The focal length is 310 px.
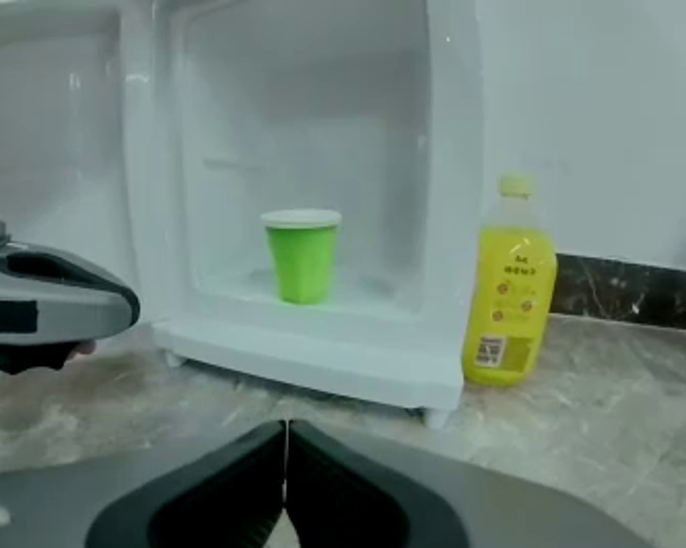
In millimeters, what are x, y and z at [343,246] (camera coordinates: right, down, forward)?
(0, -38, 427)

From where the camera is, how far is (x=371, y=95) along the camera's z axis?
365 millimetres

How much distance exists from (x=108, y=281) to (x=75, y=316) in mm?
34

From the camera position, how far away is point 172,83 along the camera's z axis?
249mm

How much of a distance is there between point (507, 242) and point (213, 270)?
0.306m

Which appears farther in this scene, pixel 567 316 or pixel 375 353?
pixel 567 316

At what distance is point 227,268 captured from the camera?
36.3cm

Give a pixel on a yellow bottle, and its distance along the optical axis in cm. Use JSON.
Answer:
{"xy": [511, 283], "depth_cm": 27.3}

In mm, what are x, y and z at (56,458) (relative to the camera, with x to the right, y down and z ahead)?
(-214, 148, 157)

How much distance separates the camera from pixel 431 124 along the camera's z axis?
0.220 meters

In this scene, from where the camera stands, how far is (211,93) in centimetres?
29.4

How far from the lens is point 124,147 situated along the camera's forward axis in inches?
9.40

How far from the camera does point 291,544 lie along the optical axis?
0.472 feet

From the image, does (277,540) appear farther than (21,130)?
No

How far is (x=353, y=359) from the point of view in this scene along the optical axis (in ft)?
0.843

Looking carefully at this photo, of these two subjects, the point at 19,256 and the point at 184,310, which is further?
the point at 184,310

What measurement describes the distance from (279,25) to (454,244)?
0.290 meters

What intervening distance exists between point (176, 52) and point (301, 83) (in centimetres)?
17.9
